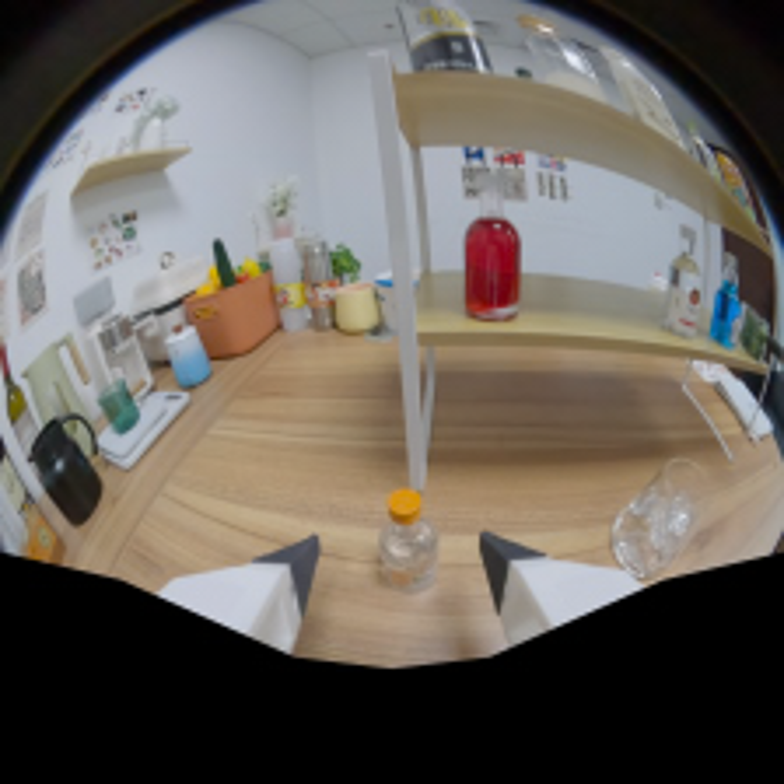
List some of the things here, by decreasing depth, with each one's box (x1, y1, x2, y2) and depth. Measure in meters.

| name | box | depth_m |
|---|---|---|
| cream ceramic canister | [336, 284, 382, 332] | 0.590 |
| orange storage basket | [186, 273, 280, 357] | 0.551 |
| red liquid bottle | [466, 175, 522, 322] | 0.164 |
| clear bottle with orange cap | [378, 490, 438, 592] | 0.162 |

